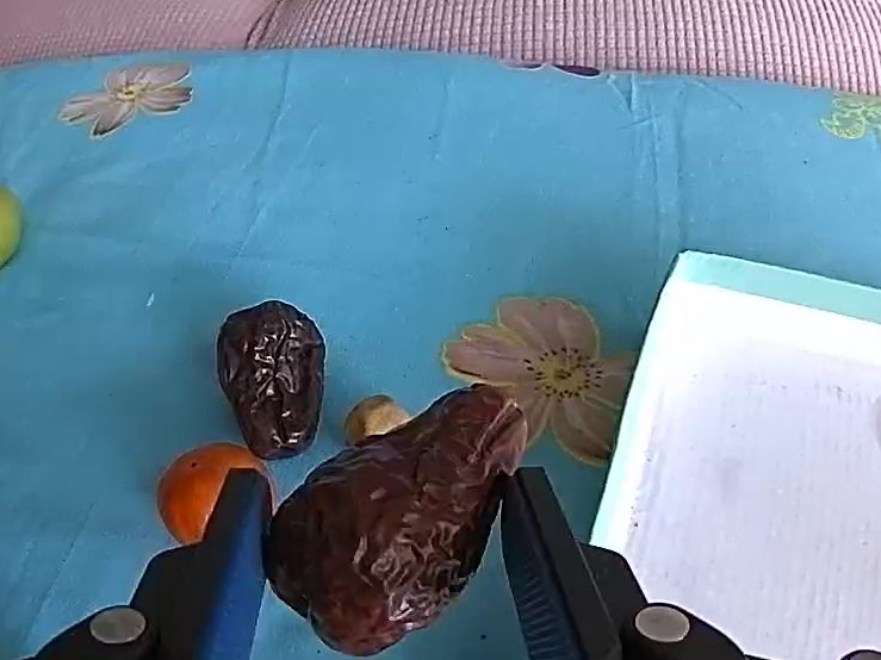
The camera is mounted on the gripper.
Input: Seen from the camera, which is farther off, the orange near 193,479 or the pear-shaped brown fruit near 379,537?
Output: The orange.
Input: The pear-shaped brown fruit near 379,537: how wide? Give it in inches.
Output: 1in.
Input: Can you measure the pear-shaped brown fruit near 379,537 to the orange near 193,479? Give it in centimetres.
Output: 11cm.
